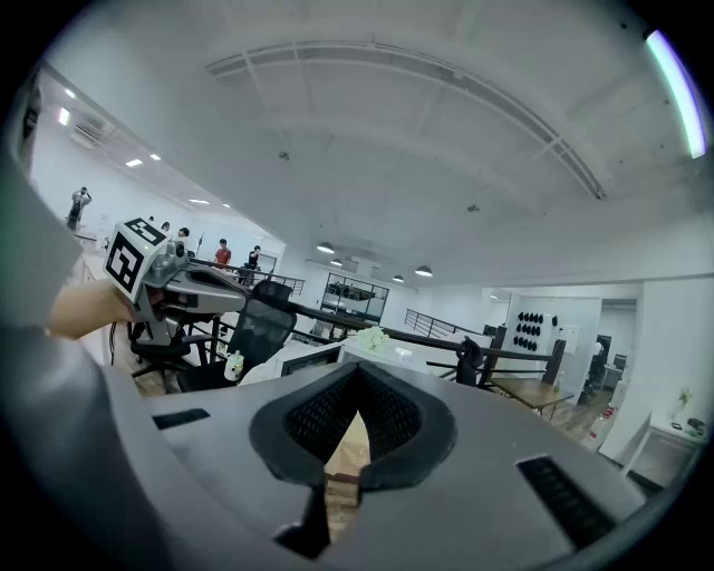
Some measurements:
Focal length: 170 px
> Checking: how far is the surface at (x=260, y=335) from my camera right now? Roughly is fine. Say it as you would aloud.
one hundred fourteen centimetres
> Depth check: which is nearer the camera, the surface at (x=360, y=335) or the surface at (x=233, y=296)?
the surface at (x=233, y=296)
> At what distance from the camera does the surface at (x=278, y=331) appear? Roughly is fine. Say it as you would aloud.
one hundred fourteen centimetres
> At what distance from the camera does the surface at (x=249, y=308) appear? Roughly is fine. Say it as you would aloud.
one hundred twenty-two centimetres
